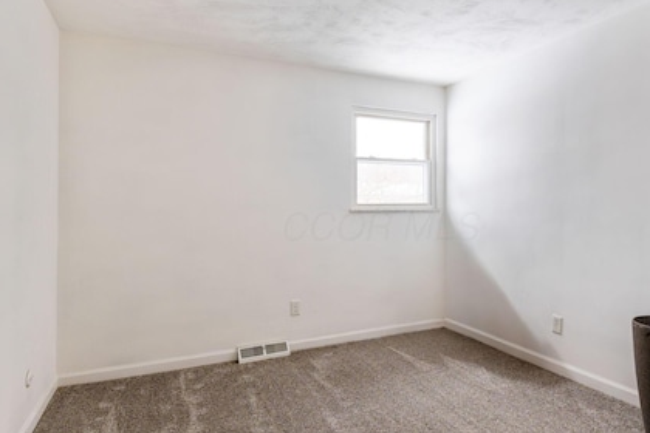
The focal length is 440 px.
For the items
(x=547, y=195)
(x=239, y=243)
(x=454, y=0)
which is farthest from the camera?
(x=239, y=243)

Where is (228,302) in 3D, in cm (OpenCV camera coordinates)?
(-73, 67, 353)

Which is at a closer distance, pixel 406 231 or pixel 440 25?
pixel 440 25

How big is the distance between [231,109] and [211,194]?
0.68 meters

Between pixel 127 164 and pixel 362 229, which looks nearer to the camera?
pixel 127 164

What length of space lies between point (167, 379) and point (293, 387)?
2.95ft

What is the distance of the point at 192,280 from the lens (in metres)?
3.44

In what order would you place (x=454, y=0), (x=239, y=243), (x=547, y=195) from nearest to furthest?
(x=454, y=0)
(x=547, y=195)
(x=239, y=243)

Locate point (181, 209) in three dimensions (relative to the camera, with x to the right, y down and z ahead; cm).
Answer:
(-103, -5, 342)

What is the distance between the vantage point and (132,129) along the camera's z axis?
3306 mm

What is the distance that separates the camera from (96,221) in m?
3.24

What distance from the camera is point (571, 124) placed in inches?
110

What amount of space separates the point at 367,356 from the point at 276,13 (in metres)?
2.52

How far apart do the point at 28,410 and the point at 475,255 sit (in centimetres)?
321

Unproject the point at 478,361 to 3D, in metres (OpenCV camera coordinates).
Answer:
(1.19, 1.11, 3.22)

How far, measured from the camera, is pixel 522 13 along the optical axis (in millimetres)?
2554

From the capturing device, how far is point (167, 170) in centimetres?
338

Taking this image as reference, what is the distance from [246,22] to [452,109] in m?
2.09

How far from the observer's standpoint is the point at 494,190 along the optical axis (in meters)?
3.54

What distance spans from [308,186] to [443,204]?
1.37 metres

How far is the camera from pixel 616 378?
246 centimetres

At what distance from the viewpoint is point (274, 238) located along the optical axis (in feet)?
12.0

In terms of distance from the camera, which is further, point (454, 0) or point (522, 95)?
point (522, 95)
